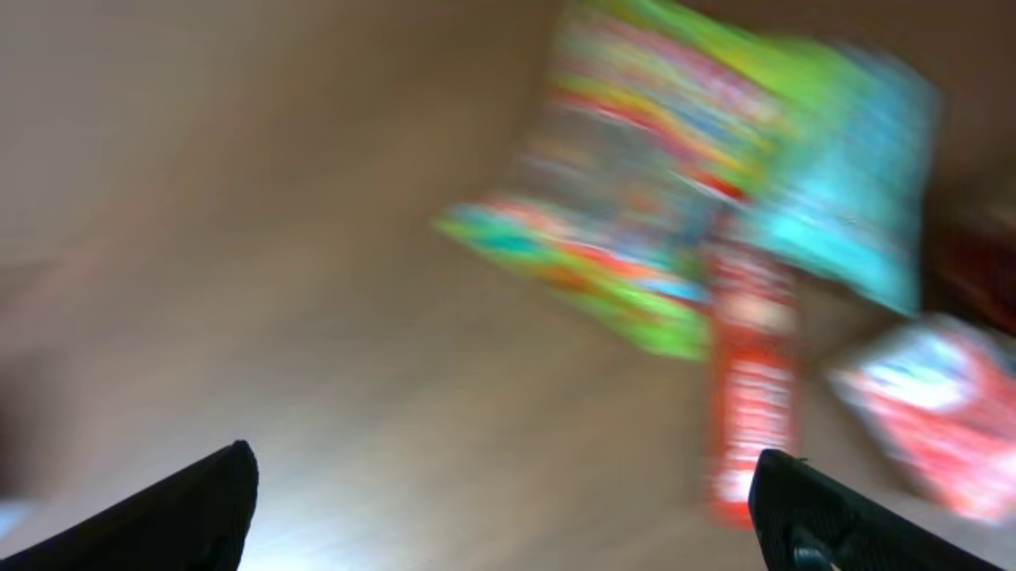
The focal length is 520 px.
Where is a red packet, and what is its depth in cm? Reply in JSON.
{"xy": [756, 324], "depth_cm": 25.0}
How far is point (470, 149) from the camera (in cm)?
30.2
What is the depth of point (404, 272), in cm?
29.6
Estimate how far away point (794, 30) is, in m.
0.271
